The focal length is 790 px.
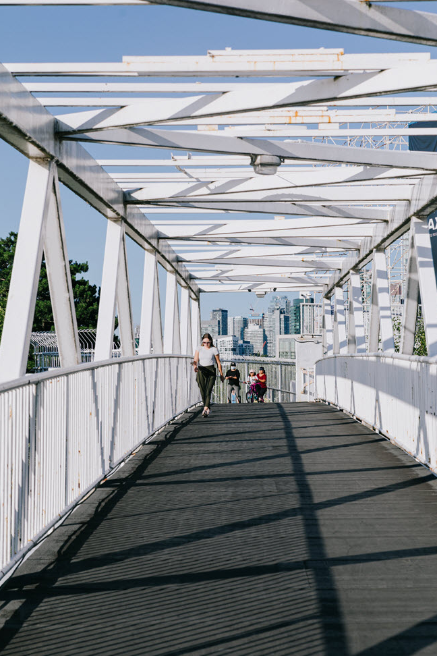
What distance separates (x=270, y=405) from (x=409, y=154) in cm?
950

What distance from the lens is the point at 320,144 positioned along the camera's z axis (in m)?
9.69

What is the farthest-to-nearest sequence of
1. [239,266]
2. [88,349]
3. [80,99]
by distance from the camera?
[88,349] → [239,266] → [80,99]

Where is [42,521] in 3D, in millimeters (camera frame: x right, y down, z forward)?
(-1140, 1249, 5098)

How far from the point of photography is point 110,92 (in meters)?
7.61

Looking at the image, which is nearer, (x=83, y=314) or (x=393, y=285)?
(x=393, y=285)

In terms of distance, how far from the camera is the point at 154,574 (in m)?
4.63

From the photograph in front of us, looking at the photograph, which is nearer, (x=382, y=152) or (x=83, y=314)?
(x=382, y=152)

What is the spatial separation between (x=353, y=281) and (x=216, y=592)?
1490 cm

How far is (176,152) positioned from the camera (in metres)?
11.4

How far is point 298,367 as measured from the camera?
27130 mm

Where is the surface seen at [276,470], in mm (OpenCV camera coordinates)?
(607, 1501, 8297)

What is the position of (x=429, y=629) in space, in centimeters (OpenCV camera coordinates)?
(98, 140, 365)

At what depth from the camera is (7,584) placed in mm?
4465

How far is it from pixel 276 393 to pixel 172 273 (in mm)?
11349

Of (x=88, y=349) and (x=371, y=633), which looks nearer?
(x=371, y=633)

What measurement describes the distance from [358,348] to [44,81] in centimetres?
1212

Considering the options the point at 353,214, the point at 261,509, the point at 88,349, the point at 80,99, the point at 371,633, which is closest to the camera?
the point at 371,633

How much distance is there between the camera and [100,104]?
7.85m

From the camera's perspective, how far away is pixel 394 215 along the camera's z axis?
1339 cm

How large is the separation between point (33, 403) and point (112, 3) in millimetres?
3003

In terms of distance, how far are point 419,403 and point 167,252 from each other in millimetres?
9825

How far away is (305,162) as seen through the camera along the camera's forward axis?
1002 cm
